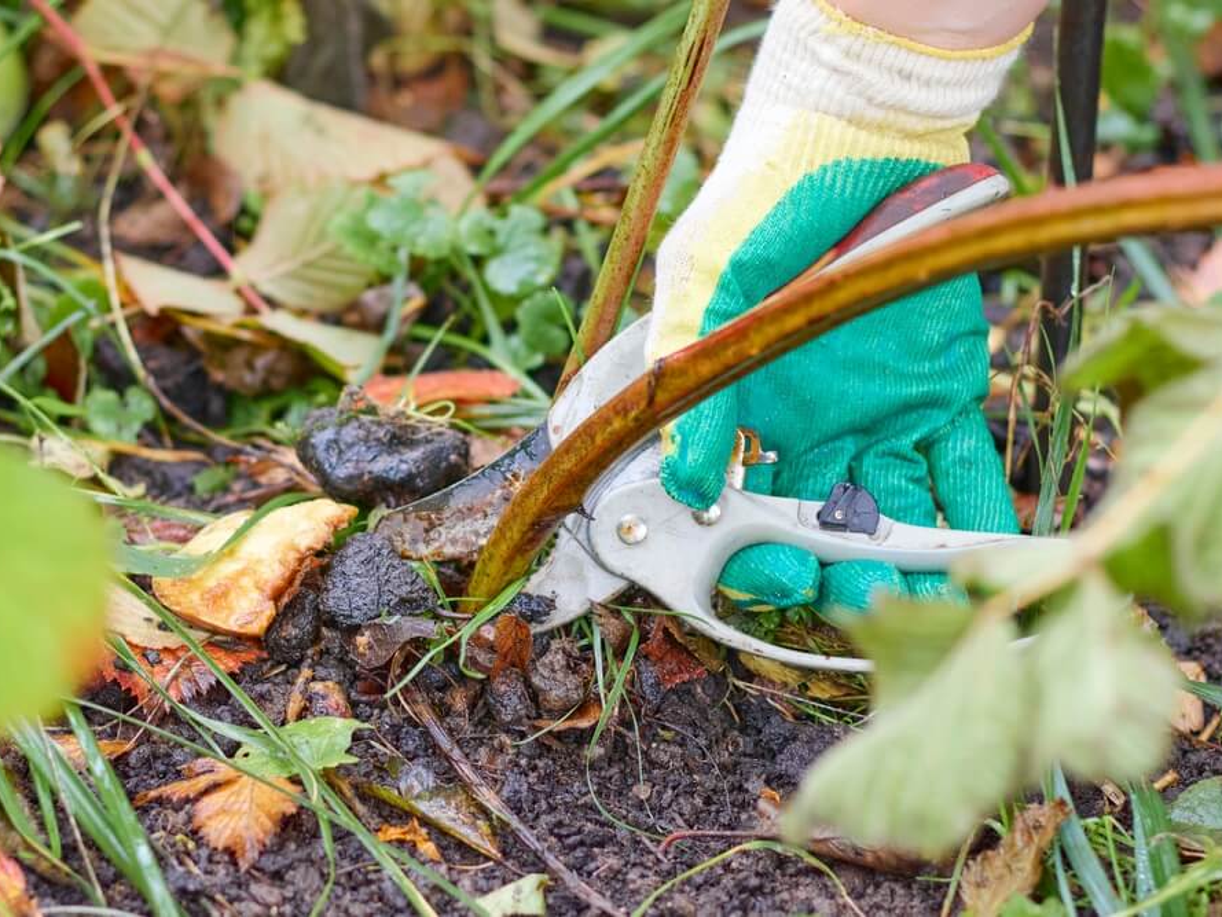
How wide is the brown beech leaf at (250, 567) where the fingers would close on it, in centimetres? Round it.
3cm

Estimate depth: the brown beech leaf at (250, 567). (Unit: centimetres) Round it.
59cm

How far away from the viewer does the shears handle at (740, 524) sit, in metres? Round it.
0.56m

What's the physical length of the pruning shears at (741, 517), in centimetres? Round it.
18cm

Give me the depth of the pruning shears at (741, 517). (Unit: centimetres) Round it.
56cm

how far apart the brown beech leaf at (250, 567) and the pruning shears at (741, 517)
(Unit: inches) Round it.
5in

